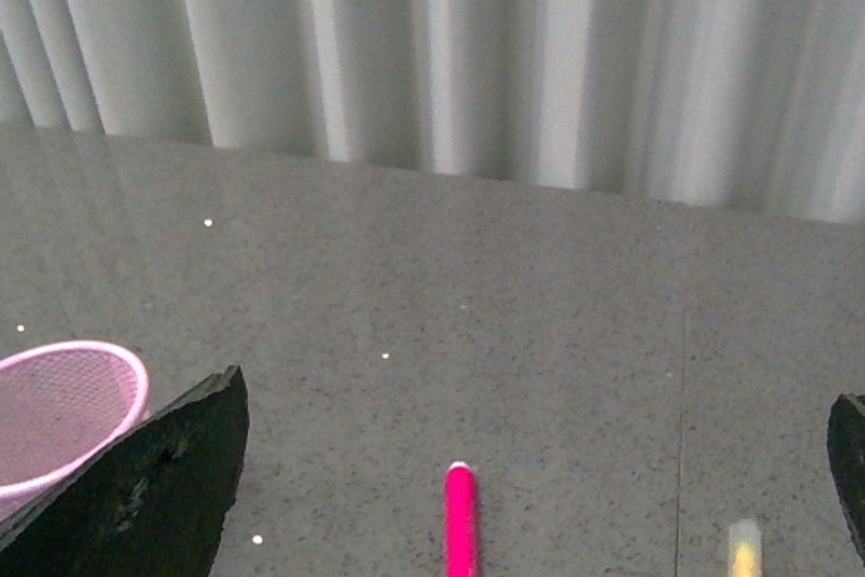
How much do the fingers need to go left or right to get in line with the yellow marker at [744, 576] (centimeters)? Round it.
right: 11 centimeters

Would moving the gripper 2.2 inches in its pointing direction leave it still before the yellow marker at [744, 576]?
yes

